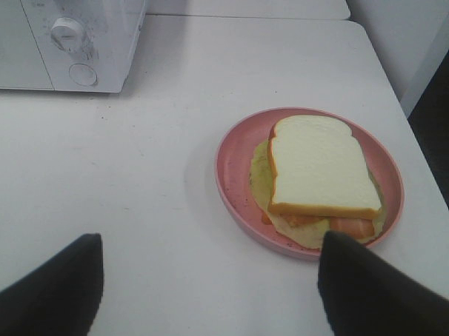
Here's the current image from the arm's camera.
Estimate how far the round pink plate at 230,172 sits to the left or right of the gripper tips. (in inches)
right: 1.1 inches

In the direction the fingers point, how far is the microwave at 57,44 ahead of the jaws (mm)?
365 millimetres

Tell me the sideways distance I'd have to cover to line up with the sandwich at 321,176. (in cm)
right: 11.9 centimetres

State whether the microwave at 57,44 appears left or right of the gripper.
left

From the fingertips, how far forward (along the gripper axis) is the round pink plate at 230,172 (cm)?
29.8 centimetres

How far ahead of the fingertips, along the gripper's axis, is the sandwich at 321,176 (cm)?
25.0 centimetres

